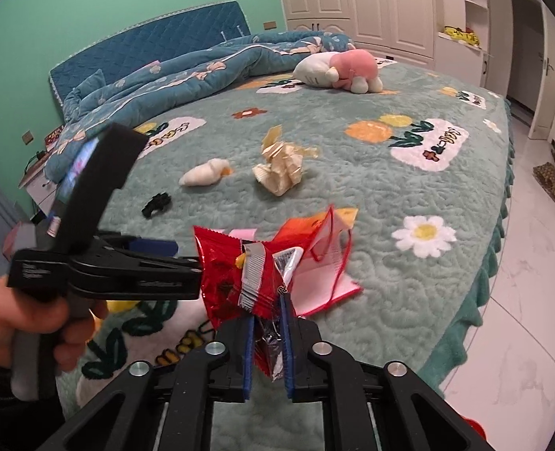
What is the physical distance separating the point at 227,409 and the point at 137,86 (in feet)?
4.136

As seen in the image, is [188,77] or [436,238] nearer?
[436,238]

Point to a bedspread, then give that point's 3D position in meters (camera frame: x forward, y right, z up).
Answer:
[384,193], at (0.288, 0.135, 0.041)

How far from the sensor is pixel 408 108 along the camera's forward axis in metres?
0.480

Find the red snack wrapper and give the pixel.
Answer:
[241, 277]

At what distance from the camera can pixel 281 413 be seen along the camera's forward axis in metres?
0.137

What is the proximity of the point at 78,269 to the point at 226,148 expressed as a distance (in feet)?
1.279

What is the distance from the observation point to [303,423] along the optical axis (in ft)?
0.422

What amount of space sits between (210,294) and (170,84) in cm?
89.6

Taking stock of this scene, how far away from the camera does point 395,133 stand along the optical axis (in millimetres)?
398

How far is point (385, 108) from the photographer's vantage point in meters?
0.483

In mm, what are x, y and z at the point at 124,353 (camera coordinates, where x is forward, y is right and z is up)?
(192, -158, -131)

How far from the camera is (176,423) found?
41 millimetres

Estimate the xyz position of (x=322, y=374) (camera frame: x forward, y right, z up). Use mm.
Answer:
(66, 15, -46)

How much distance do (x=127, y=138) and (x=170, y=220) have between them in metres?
0.221

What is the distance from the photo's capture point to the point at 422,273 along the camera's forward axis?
20.2cm

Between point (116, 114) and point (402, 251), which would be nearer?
point (402, 251)

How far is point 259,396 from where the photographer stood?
150 millimetres

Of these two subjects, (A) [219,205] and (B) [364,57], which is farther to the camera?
(B) [364,57]
